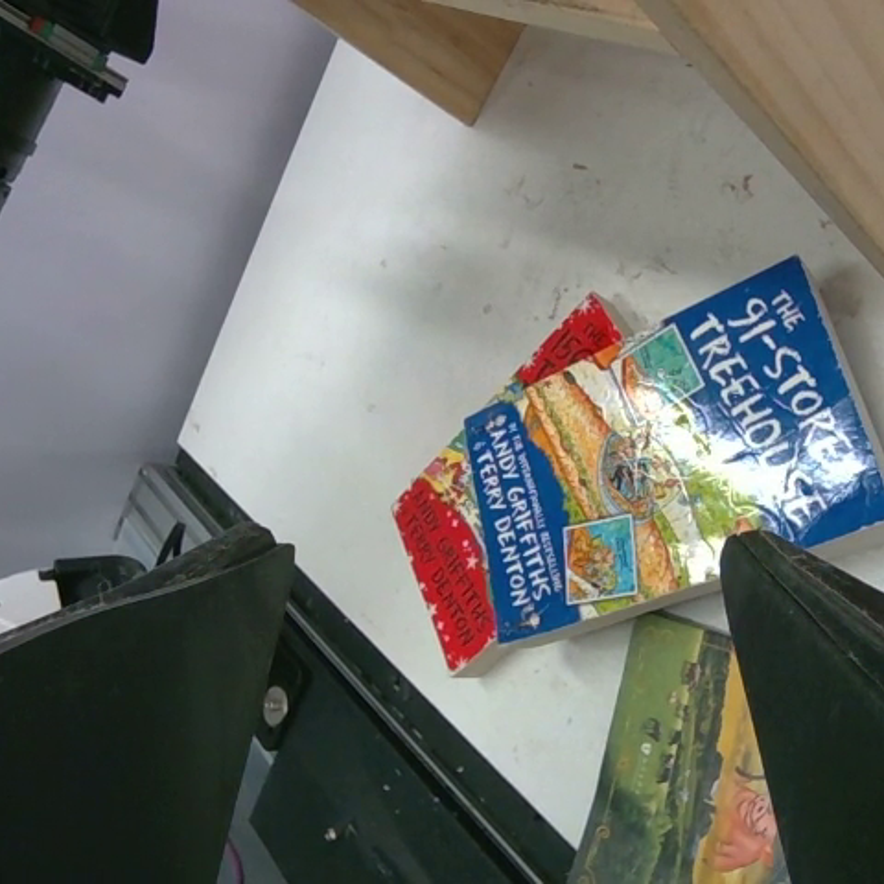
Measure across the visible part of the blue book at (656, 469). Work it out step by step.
Actual size ~ 19.5 cm
Endpoints: (483, 537), (853, 392)
Size in the image = sqrt((853 - 483)**2 + (537 - 392)**2) = 397 px
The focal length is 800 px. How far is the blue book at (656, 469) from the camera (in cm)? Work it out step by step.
Depth = focal length * actual size / size in the image = 800 * 19.5 / 397 = 39.3 cm
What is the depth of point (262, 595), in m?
0.136
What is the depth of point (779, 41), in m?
0.207
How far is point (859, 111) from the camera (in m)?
0.240
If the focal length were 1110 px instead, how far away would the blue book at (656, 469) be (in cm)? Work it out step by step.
Depth = focal length * actual size / size in the image = 1110 * 19.5 / 397 = 54.5 cm
